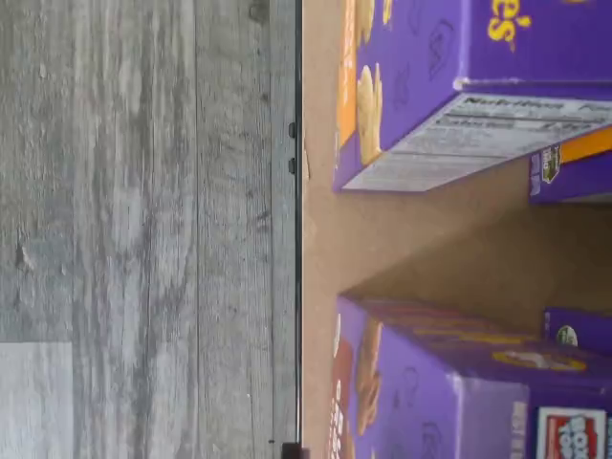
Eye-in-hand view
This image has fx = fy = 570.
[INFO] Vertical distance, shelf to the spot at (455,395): 0.19 m
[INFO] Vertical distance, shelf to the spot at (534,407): 0.20 m
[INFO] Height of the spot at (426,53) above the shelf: 0.18 m
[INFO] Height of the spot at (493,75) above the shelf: 0.20 m
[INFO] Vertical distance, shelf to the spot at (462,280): 0.00 m
